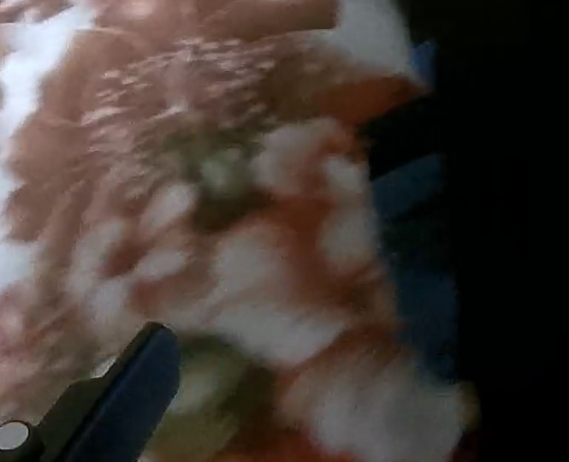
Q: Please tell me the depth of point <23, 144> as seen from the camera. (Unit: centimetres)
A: 27.0 centimetres
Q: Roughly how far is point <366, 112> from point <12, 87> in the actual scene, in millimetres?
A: 227 millimetres
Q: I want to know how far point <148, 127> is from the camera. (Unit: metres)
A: 0.248 metres
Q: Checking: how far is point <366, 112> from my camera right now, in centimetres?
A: 22.3 centimetres
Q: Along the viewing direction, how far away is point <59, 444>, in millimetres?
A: 77 millimetres
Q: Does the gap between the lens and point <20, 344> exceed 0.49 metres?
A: no
